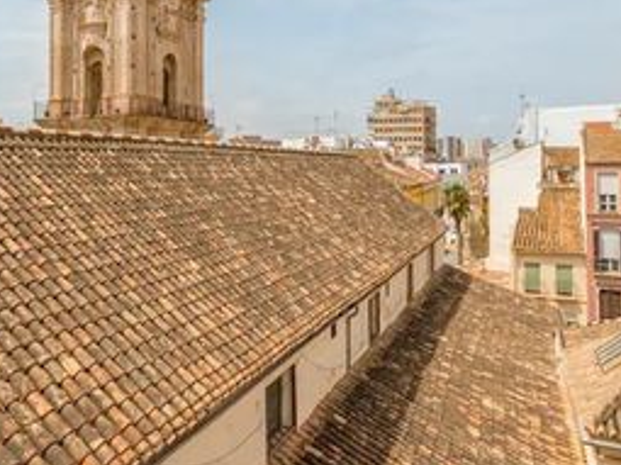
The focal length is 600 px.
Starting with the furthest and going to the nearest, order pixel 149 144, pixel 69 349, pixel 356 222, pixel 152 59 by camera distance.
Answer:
1. pixel 152 59
2. pixel 356 222
3. pixel 149 144
4. pixel 69 349

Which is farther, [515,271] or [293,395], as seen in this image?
[515,271]

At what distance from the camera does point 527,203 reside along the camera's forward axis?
40.0 m

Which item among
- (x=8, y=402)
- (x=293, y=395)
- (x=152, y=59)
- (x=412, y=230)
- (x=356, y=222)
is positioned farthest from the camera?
(x=152, y=59)

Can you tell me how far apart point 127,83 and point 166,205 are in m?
14.4

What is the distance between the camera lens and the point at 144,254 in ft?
27.5

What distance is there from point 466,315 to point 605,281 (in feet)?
60.7

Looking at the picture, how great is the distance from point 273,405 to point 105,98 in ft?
56.8

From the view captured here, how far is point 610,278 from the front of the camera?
33.5 meters

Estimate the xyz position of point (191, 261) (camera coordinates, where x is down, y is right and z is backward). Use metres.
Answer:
(0.38, -1.76, -8.94)

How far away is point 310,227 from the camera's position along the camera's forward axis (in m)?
13.3

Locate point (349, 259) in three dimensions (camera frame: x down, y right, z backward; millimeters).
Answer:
(492, 824, -12890)

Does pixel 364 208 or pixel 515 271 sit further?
pixel 515 271

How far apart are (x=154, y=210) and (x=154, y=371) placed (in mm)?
3914

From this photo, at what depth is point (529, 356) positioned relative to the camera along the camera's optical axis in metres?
17.1

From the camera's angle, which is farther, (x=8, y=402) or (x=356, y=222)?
(x=356, y=222)

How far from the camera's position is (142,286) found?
25.1 feet

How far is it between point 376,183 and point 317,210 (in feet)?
24.2

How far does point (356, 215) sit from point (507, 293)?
9.47 metres

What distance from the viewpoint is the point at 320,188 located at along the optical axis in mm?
16671

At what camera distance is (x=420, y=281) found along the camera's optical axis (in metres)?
20.1

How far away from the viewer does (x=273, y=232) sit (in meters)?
11.9

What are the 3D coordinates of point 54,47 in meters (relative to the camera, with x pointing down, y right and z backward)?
(-7.61, -10.41, -23.61)
